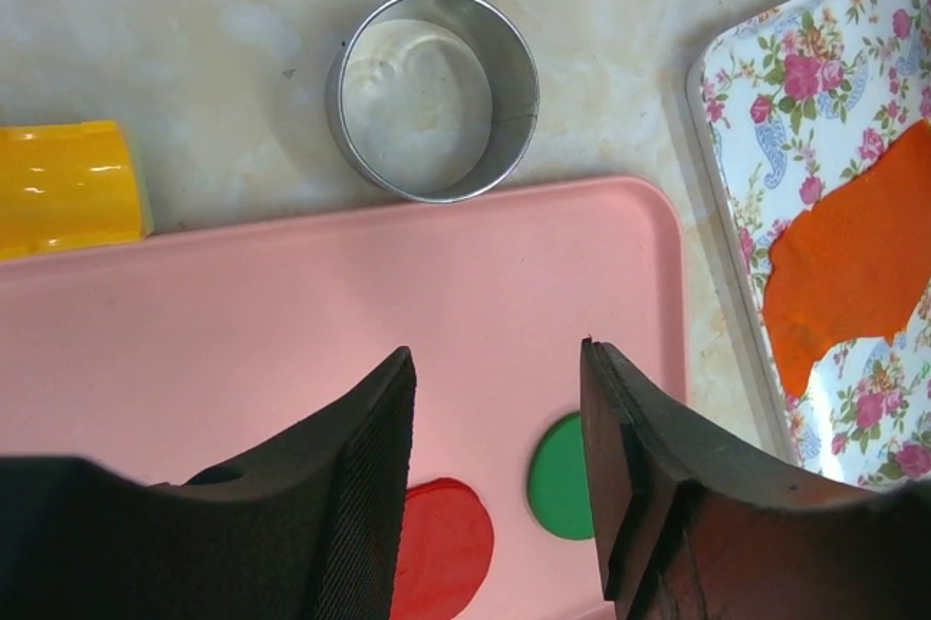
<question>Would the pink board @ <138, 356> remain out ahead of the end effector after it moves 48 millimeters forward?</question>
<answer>No</answer>
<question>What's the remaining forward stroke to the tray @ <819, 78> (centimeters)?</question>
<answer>It's 20 centimeters.</answer>
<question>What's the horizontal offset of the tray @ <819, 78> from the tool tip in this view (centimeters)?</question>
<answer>16 centimeters right, roughly.</answer>
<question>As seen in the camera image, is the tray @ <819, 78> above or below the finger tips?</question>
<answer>The tray @ <819, 78> appears above the finger tips in the camera image.</answer>
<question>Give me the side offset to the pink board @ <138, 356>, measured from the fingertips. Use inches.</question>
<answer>For the pink board @ <138, 356>: 5 inches left.</answer>
